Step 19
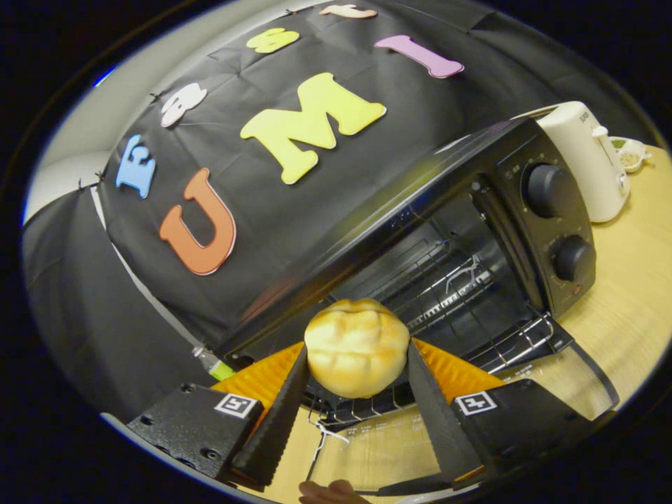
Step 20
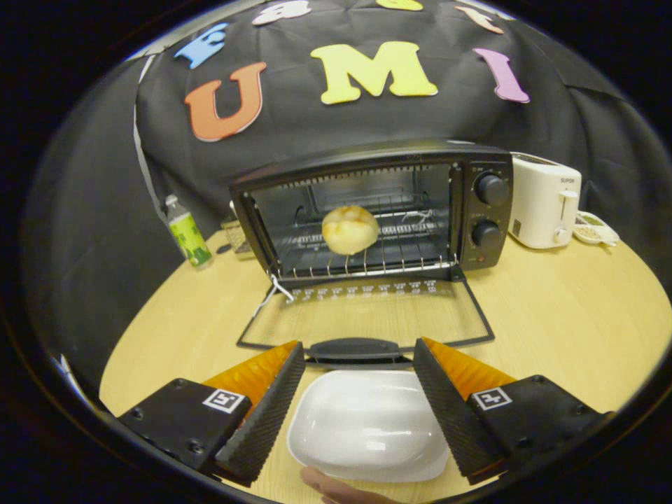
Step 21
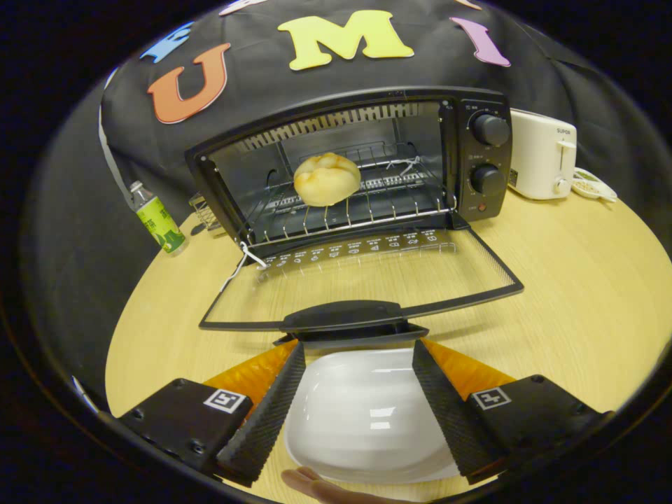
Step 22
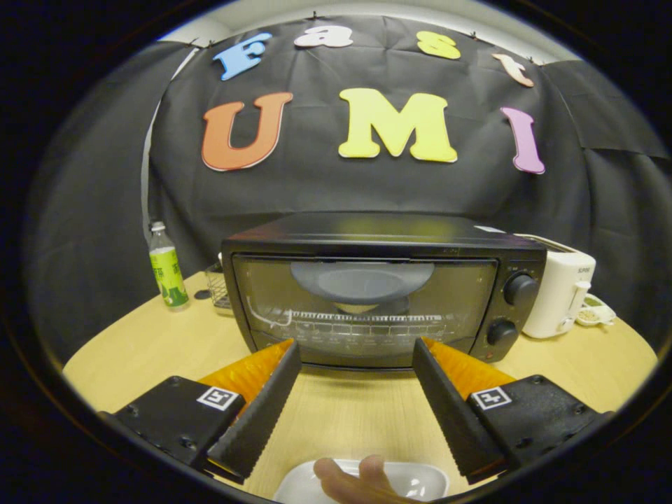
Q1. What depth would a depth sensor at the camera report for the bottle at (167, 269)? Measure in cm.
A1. It's roughly 36.0 cm from the lens.

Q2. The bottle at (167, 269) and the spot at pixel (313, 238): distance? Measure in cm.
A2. approx 36.0 cm

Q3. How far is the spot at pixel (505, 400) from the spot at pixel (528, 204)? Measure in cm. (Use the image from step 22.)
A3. I get 78.6 cm.

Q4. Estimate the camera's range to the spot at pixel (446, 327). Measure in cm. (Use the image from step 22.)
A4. About 19.4 cm from the camera.

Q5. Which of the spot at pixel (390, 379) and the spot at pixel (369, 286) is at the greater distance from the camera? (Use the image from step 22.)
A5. The farther one is the spot at pixel (390, 379).

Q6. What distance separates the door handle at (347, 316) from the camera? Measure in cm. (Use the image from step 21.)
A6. Approximately 15.7 cm.

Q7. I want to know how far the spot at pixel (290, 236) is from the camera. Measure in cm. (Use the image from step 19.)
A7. Roughly 56.5 cm.

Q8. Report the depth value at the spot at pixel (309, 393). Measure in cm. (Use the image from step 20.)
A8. Maybe 17.5 cm.

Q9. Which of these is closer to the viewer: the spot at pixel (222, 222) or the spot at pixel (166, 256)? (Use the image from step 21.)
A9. I'd say the spot at pixel (222, 222).

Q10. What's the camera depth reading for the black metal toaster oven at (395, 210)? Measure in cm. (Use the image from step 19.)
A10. Maybe 10.7 cm.

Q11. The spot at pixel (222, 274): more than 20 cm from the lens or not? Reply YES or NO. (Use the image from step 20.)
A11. YES

